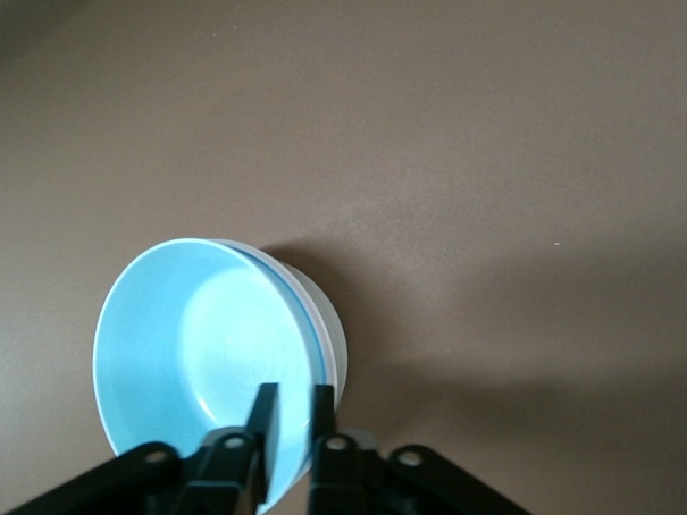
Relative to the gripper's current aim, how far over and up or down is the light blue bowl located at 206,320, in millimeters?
left by 55 / up by 13
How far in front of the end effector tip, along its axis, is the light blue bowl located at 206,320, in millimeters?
80
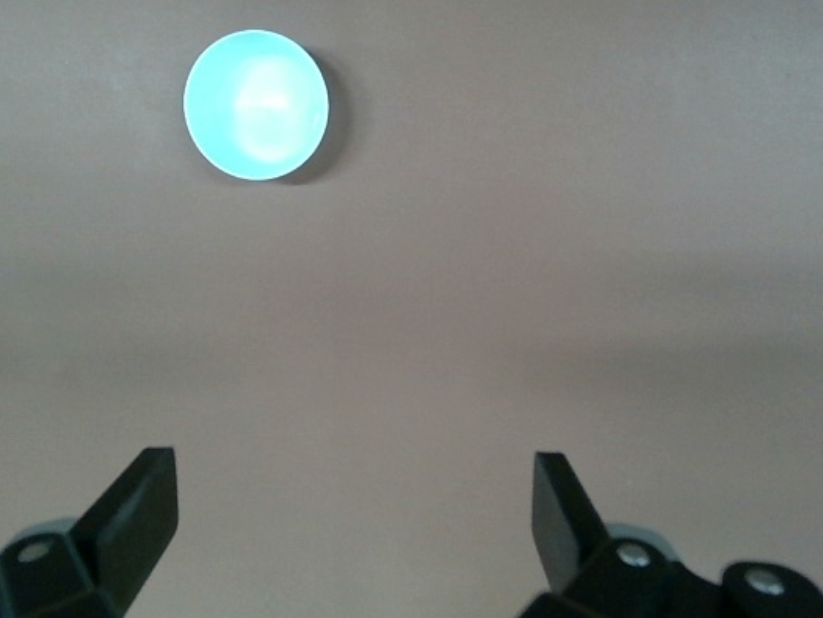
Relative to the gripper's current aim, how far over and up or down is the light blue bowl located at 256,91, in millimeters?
left by 111 / up by 149
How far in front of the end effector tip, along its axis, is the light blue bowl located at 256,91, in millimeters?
385
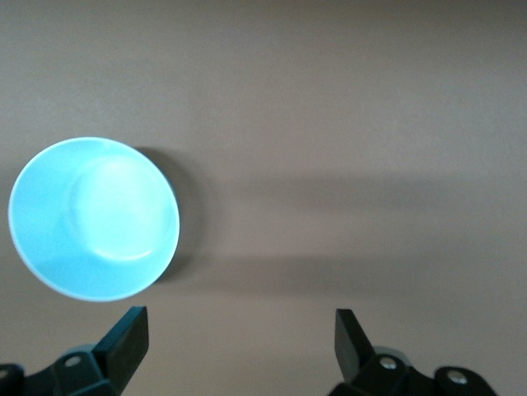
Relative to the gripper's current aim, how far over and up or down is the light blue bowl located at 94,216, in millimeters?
left by 131 / up by 34
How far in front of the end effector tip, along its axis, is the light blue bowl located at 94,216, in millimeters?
105
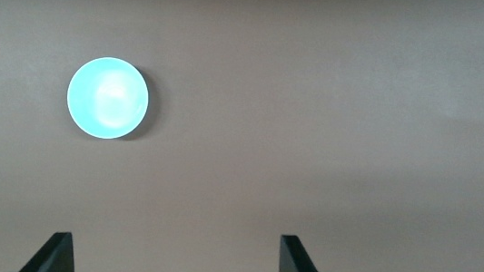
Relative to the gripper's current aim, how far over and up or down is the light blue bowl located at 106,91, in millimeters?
left by 137 / up by 51
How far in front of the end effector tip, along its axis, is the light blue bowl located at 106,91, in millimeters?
401
